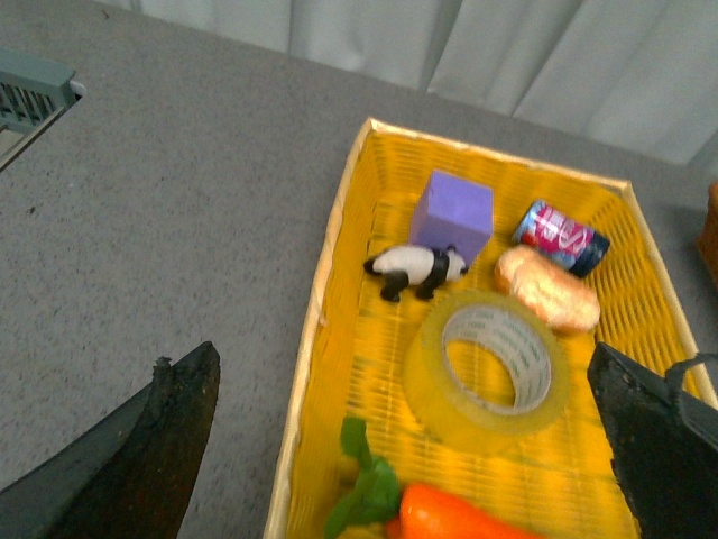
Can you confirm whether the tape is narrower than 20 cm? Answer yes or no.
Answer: Yes
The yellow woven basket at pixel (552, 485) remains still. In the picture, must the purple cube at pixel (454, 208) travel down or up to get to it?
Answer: Down
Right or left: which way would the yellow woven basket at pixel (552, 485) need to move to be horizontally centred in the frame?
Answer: Left
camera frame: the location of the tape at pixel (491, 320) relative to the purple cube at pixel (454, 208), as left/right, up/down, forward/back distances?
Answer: Right 2.3 cm / down 9.3 cm / back 2.9 cm
